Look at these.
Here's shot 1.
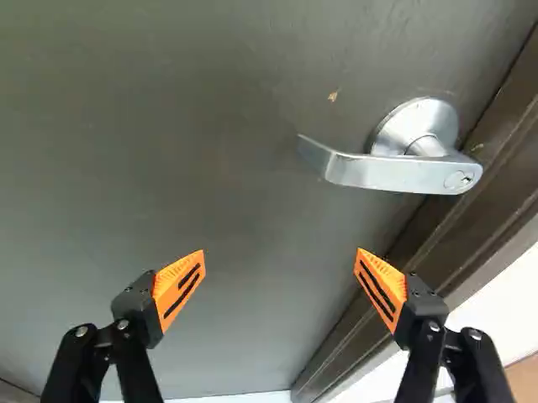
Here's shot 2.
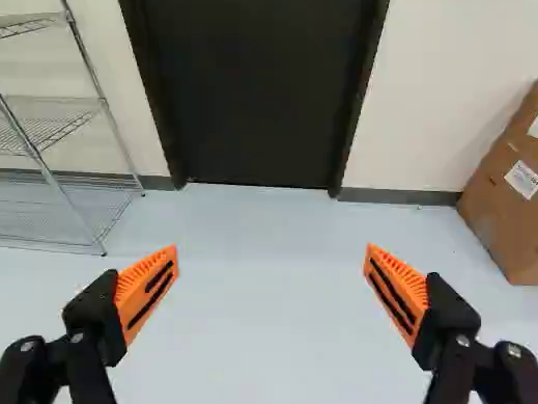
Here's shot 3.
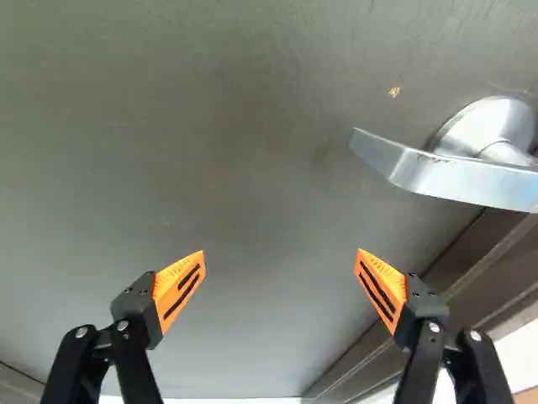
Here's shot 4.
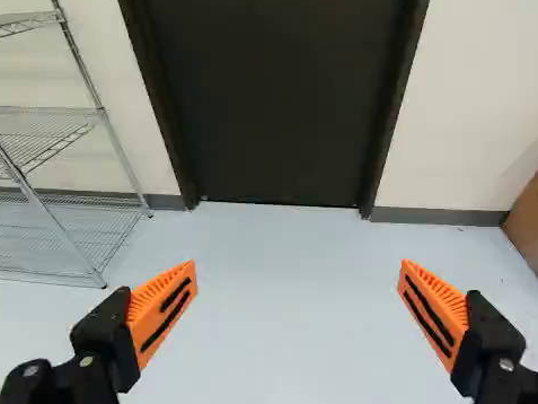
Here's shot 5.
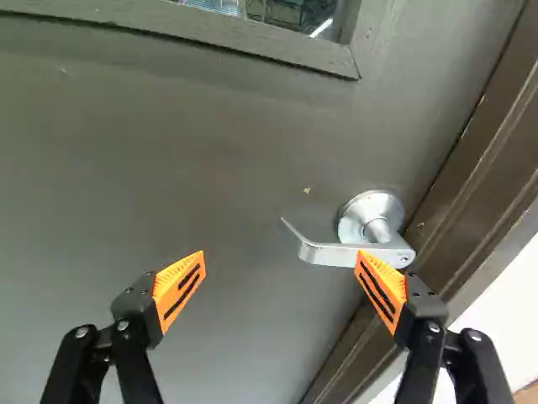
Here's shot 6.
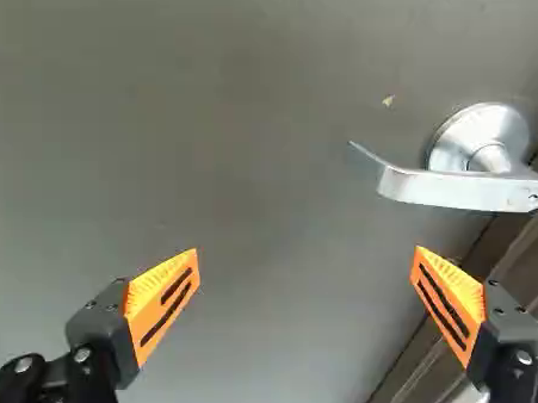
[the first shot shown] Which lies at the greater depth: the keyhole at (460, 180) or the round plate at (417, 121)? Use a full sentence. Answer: Seen from the camera, of the keyhole at (460, 180) and the round plate at (417, 121) the further one is the round plate.
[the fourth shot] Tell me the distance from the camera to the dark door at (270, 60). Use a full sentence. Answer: The depth of the dark door at (270, 60) is 101.9 cm.
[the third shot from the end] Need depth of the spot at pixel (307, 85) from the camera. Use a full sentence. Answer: The distance from the camera to the spot at pixel (307, 85) is 105.5 cm.
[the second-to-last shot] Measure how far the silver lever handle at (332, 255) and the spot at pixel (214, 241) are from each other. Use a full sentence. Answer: The distance from the silver lever handle at (332, 255) to the spot at pixel (214, 241) is 14.4 cm.
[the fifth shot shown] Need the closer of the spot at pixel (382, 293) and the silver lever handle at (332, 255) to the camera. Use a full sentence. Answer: Of the two, the spot at pixel (382, 293) and the silver lever handle at (332, 255), the one nearest the camera is the spot at pixel (382, 293).
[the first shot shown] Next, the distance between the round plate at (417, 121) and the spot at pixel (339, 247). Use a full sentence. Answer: The actual distance between the round plate at (417, 121) and the spot at pixel (339, 247) is close to 17.7 cm.
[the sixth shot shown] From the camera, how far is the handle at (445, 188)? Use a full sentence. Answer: The handle at (445, 188) is at a depth of 17.7 cm.
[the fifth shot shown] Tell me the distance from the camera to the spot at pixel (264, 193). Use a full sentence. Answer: The camera's distance to the spot at pixel (264, 193) comes out to 22.7 cm.
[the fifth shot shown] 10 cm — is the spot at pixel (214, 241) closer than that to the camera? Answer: no
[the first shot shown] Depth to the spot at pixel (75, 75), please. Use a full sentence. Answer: Relative to the camera, the spot at pixel (75, 75) sits at a depth of 14.4 cm.
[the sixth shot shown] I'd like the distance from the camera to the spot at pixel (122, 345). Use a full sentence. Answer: Measured from the camera, the spot at pixel (122, 345) is 12.2 cm away.
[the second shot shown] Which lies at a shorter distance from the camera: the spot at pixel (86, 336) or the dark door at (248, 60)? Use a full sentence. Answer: Comparing the spot at pixel (86, 336) with the dark door at (248, 60), the nearer to the camera is the spot at pixel (86, 336).
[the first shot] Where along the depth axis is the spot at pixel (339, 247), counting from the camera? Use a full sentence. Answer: Looking through the camera, the spot at pixel (339, 247) is about 28.8 cm away.
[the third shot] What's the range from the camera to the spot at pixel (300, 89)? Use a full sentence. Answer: The image puts the spot at pixel (300, 89) at a depth of 14.1 cm.
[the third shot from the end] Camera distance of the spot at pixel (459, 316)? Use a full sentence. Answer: The spot at pixel (459, 316) lies at roughly 11.8 cm from the camera.
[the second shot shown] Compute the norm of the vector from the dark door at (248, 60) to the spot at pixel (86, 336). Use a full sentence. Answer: distance from the dark door at (248, 60) to the spot at pixel (86, 336) is roughly 116.0 cm
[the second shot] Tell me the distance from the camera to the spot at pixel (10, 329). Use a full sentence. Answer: From where the picture was taken, the spot at pixel (10, 329) is about 84.3 cm away.
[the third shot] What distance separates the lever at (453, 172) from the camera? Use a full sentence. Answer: The estimated depth of the lever at (453, 172) from the camera is 10.9 cm.
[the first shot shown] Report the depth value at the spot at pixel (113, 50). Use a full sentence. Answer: The camera's distance to the spot at pixel (113, 50) comes out to 13.9 cm.
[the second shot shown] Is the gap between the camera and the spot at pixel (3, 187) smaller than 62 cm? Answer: no
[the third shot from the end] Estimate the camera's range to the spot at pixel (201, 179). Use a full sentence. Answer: The range from the camera to the spot at pixel (201, 179) is 142.2 cm.
